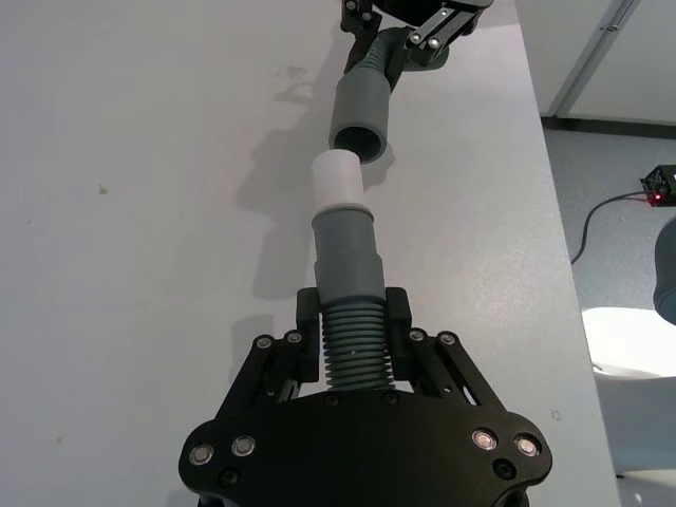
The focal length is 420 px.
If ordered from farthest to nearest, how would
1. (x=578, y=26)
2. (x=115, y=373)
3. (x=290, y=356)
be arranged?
(x=578, y=26), (x=115, y=373), (x=290, y=356)

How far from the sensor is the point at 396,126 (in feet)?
1.158

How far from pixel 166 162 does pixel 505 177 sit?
263mm

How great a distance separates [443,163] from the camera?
333 mm

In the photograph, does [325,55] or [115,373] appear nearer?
[115,373]

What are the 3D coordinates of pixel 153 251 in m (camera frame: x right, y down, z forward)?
(-0.120, -0.002, 0.271)

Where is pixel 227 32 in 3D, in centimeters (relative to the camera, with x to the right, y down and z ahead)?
(-10.8, -22.1, 40.9)

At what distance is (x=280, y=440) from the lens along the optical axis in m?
0.110

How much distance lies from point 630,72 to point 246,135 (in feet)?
4.504

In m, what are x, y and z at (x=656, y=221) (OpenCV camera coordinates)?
(1.022, -0.108, 1.317)

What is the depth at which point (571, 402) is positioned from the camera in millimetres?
234

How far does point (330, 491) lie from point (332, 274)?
0.274 ft

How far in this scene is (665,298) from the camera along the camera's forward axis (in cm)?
40.2

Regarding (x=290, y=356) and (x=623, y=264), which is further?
(x=623, y=264)

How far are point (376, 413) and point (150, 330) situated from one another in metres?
0.180

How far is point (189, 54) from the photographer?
1.244 feet

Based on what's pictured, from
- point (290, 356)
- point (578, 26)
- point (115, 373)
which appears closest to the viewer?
point (290, 356)

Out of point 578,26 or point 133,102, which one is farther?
point 578,26

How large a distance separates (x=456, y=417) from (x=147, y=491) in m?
0.175

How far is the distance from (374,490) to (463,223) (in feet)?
0.762

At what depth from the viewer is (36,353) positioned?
23.7 centimetres

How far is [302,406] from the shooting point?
0.394 ft

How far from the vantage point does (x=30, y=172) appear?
29.3 cm
